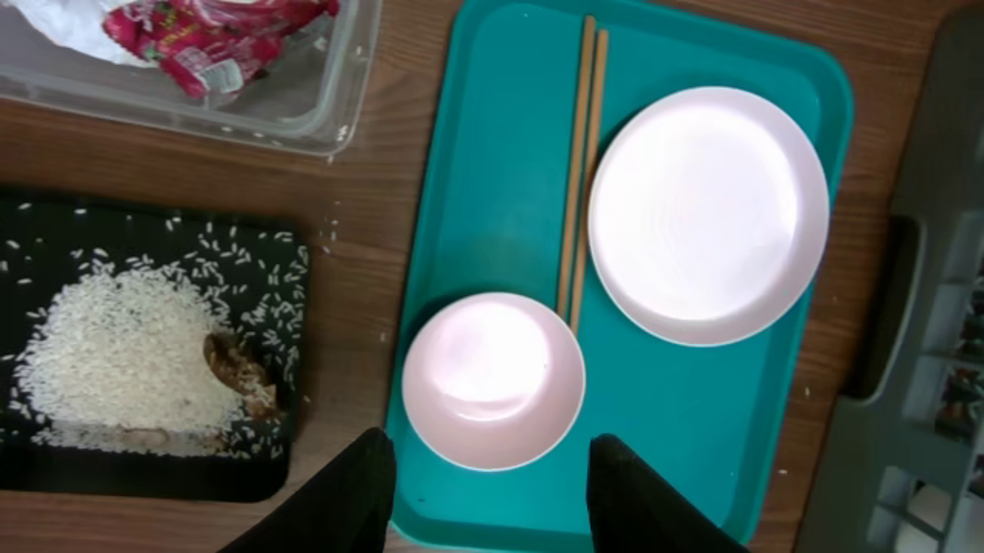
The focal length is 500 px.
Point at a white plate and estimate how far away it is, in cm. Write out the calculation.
Pixel: (708, 214)
Edges: (708, 86), (708, 346)
Size in the image = 346 − 86 = 260 px
Physical size ≈ 19.0 cm
Distance from the camera = focal length × physical size / size in the image = 500 × 19.0 / 260 = 36.5 cm
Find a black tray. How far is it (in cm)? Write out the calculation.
Pixel: (154, 231)
Edges: (139, 497), (156, 208)
Size in the image = √((156 − 139)² + (497 − 208)²) = 289 px
Physical size ≈ 19.6 cm
Distance from the camera = focal length × physical size / size in the image = 500 × 19.6 / 289 = 33.9 cm
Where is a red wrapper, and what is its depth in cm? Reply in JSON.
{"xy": [202, 37], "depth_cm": 27.2}
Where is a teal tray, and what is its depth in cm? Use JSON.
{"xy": [492, 183], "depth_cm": 35.7}
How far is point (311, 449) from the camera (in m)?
0.362
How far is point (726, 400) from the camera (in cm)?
39.8
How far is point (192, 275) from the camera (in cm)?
33.7
